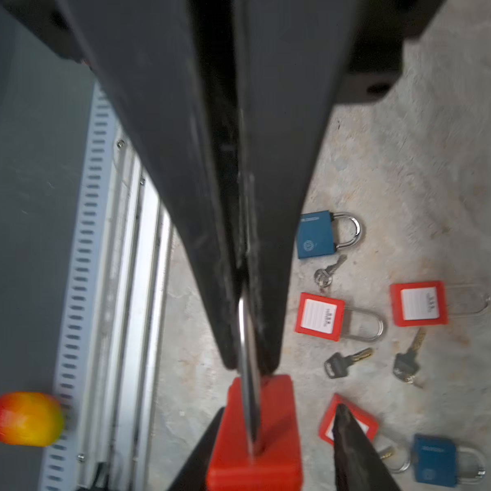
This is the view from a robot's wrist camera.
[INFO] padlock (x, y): (267,450)
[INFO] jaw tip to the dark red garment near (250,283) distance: not in frame
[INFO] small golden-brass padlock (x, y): small golden-brass padlock not found
